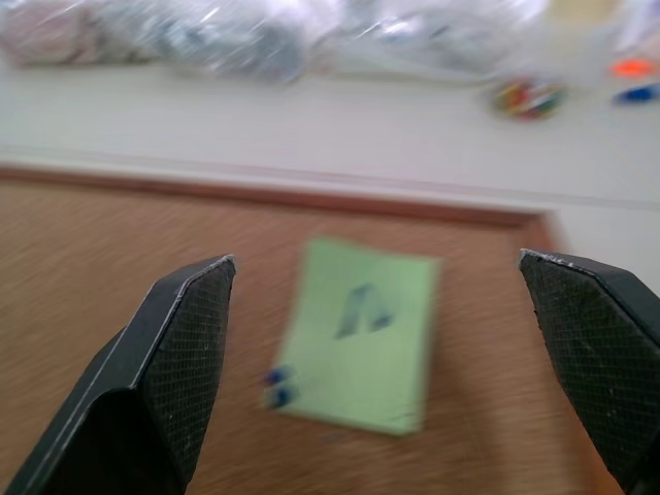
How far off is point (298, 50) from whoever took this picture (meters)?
0.44 m
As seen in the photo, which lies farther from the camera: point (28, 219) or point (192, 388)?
point (28, 219)
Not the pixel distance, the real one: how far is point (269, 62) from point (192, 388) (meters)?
0.42 m
